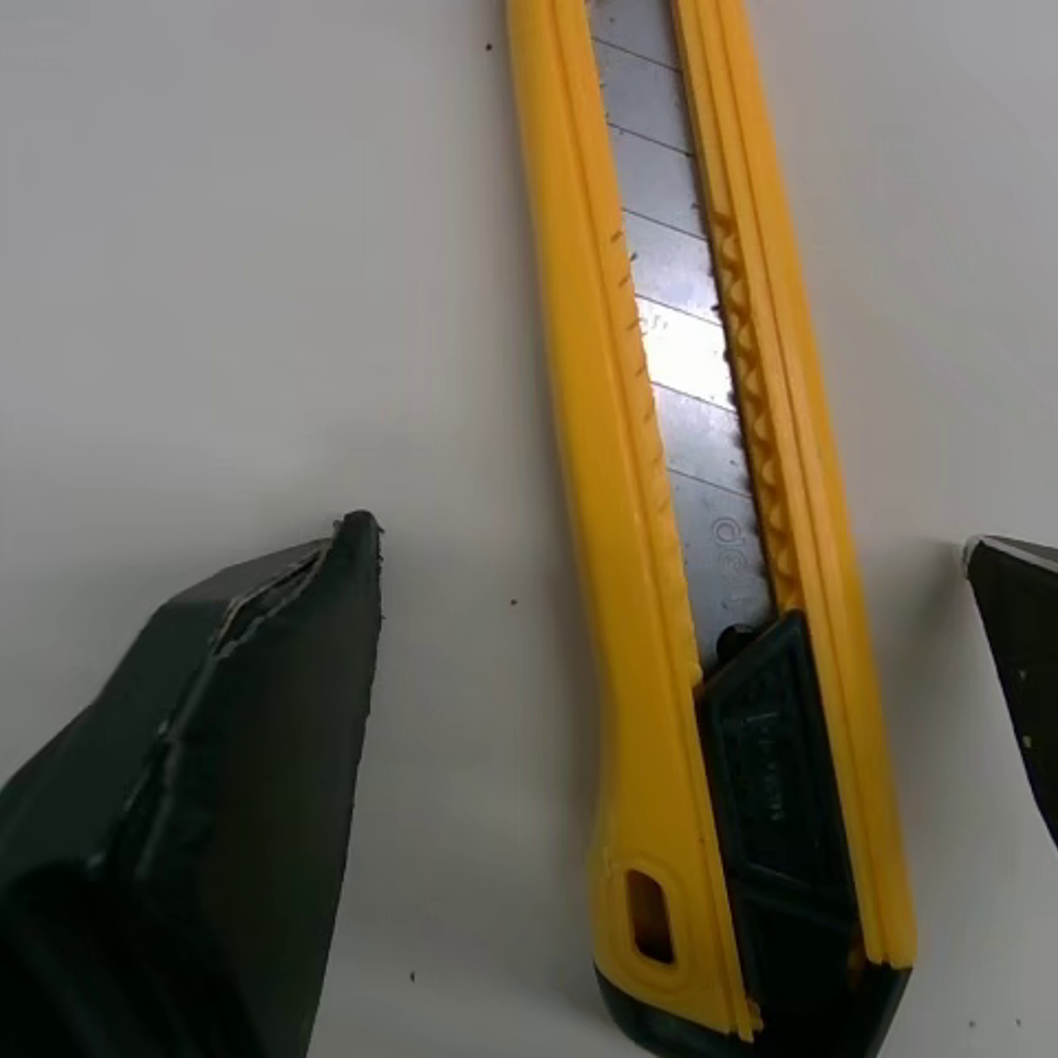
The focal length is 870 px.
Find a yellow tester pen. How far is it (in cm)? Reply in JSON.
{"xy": [750, 880], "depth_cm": 8.9}
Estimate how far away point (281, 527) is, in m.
0.100
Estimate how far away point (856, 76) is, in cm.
10.3
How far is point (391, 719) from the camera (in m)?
0.099
